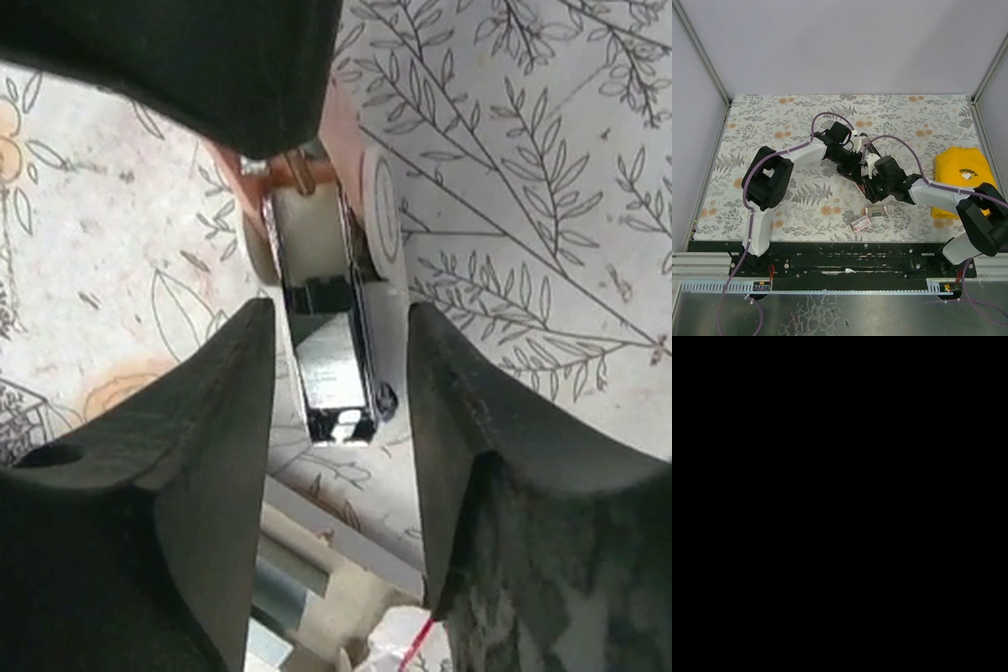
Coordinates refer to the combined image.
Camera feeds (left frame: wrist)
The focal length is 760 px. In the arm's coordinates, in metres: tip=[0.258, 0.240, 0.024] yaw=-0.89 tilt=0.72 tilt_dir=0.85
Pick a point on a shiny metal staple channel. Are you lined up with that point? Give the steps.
Shiny metal staple channel: pixel (342, 336)
Where the gripper would land if it went straight down: (340, 320)
Gap right in the picture ≈ 0.001 m
Gap up in the picture ≈ -0.002 m
Picture right, in the arm's axes = (cos(yaw), sin(yaw)) = (cos(-0.89), sin(-0.89)) = (0.629, -0.777)
Picture up, in the arm's axes = (-sin(yaw), cos(yaw)) = (0.777, 0.629)
Move = gap right · picture right + gap up · picture up = 0.001 · (0.629, -0.777) + (-0.002) · (0.777, 0.629) = (-0.001, -0.002) m
New position = tip + move = (0.258, 0.240) + (-0.001, -0.002) = (0.257, 0.238) m
Distance to move = √((-0.001)² + (-0.002)²) = 0.002 m
Lined up (within 0.02 m)? 0.002 < 0.02, so yes
